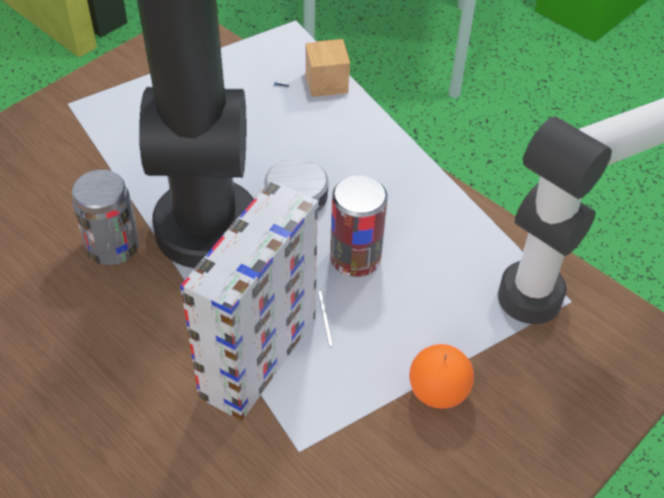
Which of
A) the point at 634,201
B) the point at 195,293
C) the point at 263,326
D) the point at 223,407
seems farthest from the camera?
the point at 634,201

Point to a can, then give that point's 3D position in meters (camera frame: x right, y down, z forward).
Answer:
[358,225], at (0.031, -0.027, 1.085)

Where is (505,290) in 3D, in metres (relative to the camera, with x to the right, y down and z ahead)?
(0.208, 0.050, 1.116)

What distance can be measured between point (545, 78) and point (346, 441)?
65.42 inches

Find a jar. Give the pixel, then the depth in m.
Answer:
(105,216), 1.096 m

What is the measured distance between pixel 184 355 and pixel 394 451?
0.270m

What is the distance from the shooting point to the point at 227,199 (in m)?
1.133

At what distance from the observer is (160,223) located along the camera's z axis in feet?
3.832

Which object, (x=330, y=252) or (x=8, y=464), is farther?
(x=330, y=252)

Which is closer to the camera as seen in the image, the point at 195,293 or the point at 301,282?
the point at 195,293

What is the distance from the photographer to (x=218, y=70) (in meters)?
0.979

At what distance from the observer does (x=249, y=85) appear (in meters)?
1.396

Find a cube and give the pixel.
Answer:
[327,67]

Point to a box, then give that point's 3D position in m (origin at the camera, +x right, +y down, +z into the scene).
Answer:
(253, 298), at (-0.077, 0.049, 0.910)

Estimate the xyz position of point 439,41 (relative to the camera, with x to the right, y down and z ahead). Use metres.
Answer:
(0.292, -0.565, 2.533)

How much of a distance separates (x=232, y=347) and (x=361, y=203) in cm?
25.8

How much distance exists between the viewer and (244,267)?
902 mm

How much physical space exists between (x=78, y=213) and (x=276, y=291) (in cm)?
29.6

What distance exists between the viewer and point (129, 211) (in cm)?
112.5

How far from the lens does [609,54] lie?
8.244 ft

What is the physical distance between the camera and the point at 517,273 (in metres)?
1.118
